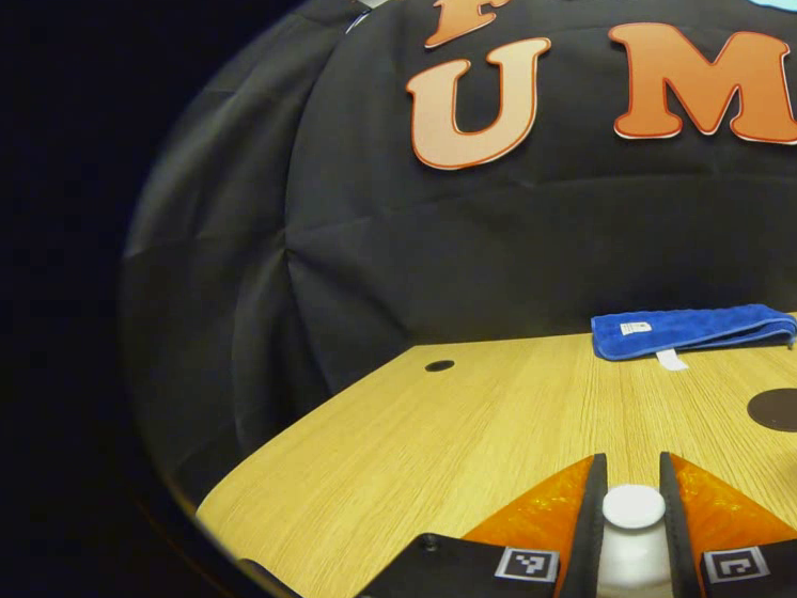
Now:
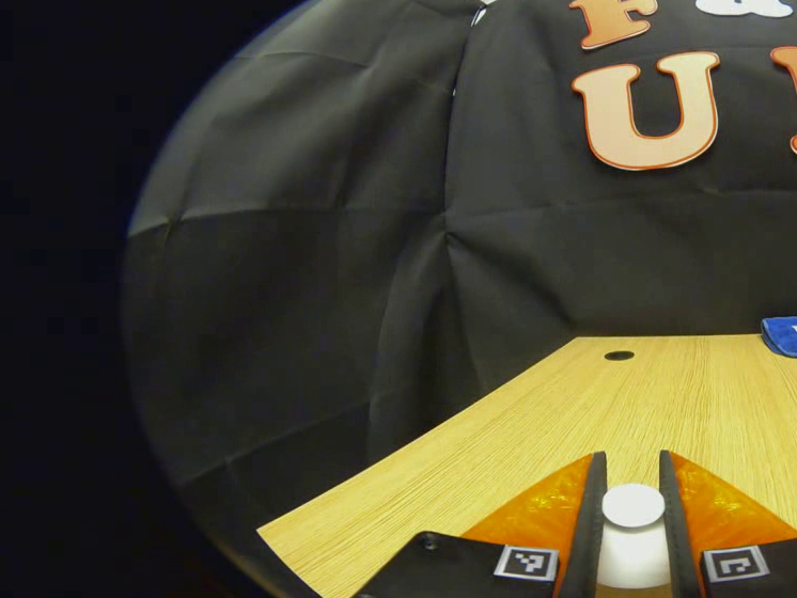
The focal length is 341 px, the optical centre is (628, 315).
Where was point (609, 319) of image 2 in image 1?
[440, 327]
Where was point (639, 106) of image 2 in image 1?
[462, 101]
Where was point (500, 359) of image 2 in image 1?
[349, 373]
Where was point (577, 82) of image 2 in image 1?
[411, 83]
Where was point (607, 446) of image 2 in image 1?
[377, 469]
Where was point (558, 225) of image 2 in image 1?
[382, 233]
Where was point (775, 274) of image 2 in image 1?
[598, 270]
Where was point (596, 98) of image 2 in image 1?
[424, 98]
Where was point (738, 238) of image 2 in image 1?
[555, 233]
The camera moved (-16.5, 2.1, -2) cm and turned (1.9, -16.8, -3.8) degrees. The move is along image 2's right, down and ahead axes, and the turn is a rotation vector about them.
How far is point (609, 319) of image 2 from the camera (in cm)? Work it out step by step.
In image 1: (440, 327)
Lens distortion: too large to triangulate
Estimated depth: about 77.0 cm
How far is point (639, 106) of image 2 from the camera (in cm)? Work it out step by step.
In image 1: (462, 101)
Lens distortion: too large to triangulate
Estimated depth: about 60.1 cm
